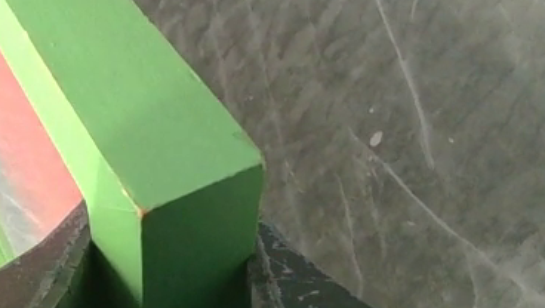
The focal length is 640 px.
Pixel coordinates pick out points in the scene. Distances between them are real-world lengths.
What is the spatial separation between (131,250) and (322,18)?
0.28m

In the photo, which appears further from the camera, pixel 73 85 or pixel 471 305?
pixel 471 305

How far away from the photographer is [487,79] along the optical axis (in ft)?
1.04

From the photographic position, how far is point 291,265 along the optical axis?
0.10m

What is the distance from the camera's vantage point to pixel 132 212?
9.6 centimetres

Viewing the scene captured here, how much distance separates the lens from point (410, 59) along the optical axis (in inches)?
13.23

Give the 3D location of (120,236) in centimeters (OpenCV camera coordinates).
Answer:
(-2.5, 1.3, 10.3)

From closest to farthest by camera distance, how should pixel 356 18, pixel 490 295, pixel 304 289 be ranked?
pixel 304 289
pixel 490 295
pixel 356 18

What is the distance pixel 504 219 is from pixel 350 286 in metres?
0.08

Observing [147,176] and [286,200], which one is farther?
[286,200]

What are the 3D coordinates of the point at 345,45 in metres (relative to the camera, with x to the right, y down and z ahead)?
(0.039, -0.060, 0.355)

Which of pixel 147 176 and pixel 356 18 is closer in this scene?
pixel 147 176

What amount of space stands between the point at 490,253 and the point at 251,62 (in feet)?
0.56

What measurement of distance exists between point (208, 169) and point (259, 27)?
0.29m

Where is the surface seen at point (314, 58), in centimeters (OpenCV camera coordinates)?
(2.3, -5.4, 36.4)

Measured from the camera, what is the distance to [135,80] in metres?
0.11

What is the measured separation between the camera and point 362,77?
34.8 cm

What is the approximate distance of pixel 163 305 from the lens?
110 millimetres

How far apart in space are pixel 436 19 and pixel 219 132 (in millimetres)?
253

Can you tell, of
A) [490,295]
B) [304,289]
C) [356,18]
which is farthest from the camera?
[356,18]

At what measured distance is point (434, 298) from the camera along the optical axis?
1.041 feet

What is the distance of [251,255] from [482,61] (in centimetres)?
24.2

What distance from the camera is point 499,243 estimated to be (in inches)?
12.05
